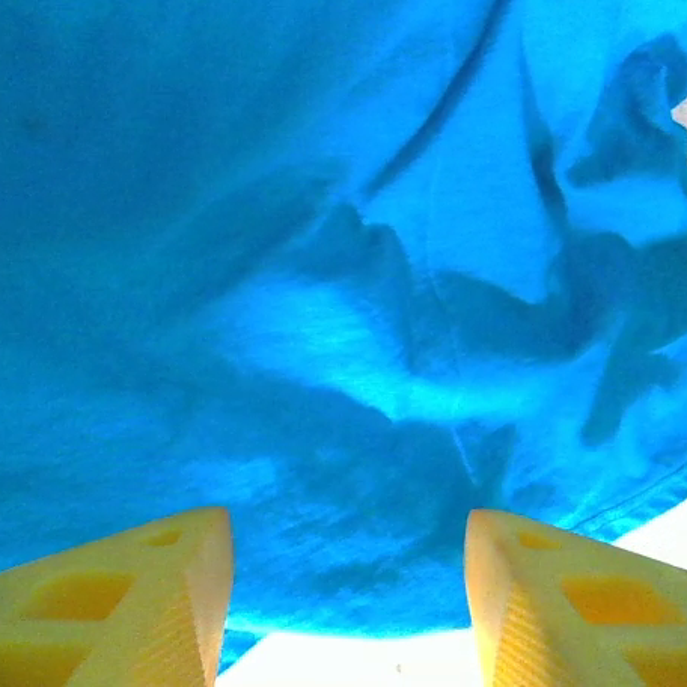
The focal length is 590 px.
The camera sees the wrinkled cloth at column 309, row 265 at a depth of 19.9 centimeters.
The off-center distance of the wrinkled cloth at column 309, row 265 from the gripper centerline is 1.3 centimeters left.
